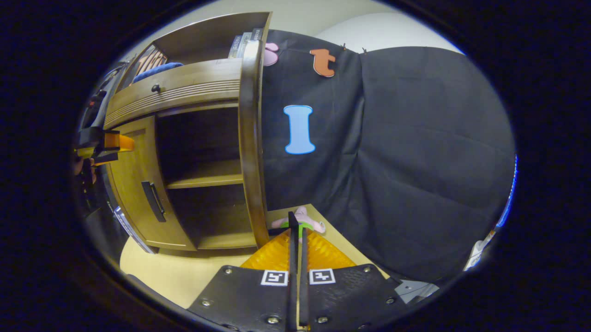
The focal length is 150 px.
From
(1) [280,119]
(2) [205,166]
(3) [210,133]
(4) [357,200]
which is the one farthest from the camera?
(4) [357,200]

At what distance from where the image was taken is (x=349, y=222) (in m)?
1.078

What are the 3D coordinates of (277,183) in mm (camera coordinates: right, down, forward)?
(-98, 88, 801)

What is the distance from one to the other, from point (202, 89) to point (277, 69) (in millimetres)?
568

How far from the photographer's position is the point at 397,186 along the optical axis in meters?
0.693

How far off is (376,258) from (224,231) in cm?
108.3

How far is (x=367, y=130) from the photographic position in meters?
0.844

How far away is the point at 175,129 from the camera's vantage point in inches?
19.42

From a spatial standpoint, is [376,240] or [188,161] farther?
[376,240]

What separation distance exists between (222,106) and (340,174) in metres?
0.855

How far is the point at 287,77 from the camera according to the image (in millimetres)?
650

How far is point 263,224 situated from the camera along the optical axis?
0.297 metres

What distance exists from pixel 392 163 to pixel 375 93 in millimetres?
514

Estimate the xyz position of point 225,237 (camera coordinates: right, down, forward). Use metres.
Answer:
(-0.262, 0.287, 0.453)

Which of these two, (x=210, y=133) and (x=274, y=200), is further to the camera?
(x=274, y=200)

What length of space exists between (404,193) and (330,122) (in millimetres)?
637

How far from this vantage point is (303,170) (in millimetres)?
843

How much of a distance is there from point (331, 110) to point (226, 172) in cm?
70.2

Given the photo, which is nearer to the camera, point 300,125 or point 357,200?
point 300,125

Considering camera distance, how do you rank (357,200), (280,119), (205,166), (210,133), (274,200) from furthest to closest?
(357,200) → (274,200) → (280,119) → (210,133) → (205,166)

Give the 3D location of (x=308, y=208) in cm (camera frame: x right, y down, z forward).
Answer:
(7.9, 26.3, 85.7)

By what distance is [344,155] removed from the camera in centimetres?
92.4

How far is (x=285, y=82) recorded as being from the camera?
0.656 m
